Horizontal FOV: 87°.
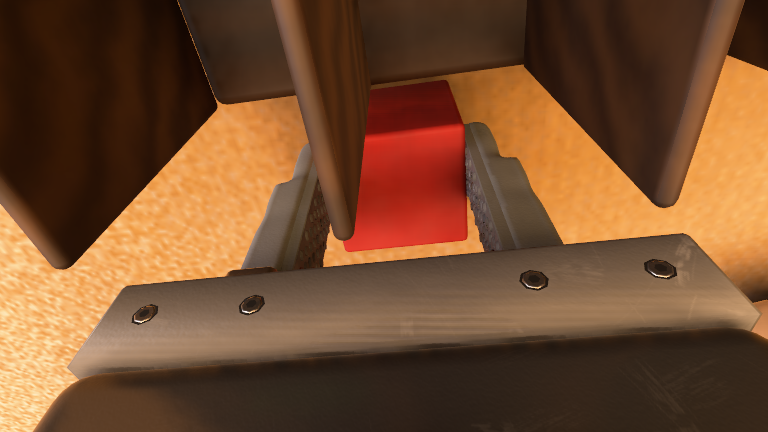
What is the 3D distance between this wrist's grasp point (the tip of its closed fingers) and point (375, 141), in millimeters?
26

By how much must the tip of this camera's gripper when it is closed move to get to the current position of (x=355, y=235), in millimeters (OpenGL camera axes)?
(-16, -32, 1)

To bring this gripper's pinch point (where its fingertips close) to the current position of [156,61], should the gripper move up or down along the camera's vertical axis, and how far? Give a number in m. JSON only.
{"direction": "up", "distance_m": 0.018}

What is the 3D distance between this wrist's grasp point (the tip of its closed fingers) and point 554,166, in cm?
8.6

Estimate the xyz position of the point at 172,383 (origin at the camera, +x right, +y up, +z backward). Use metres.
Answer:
(-0.032, -0.026, -0.063)

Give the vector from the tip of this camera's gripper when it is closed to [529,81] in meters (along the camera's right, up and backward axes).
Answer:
(0.058, 0.033, -0.013)

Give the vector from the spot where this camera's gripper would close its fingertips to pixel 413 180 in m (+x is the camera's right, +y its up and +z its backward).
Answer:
(0.006, -0.012, 0.016)

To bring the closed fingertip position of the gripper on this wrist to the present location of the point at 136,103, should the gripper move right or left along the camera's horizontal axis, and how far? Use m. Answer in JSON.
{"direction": "left", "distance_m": 0.066}

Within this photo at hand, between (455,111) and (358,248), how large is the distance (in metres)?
0.065

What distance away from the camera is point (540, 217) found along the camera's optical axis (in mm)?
103

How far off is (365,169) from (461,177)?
0.034m

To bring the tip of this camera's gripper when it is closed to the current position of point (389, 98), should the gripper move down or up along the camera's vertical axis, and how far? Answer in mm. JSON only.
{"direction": "up", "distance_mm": 23}

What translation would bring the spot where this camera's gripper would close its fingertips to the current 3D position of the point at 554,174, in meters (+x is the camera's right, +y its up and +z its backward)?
(0.079, -0.004, -0.039)

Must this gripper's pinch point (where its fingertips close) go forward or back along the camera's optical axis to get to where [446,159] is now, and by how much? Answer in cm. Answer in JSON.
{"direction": "back", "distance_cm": 2.1}

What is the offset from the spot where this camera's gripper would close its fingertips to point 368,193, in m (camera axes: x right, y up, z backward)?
(-0.010, -0.016, 0.013)

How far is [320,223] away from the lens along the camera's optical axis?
0.130 meters

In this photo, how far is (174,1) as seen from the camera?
124mm

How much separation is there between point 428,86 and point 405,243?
6.5cm

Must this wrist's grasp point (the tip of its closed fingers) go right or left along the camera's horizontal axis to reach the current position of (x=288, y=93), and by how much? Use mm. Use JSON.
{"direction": "left", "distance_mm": 38}

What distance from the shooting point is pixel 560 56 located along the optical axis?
10.2 centimetres
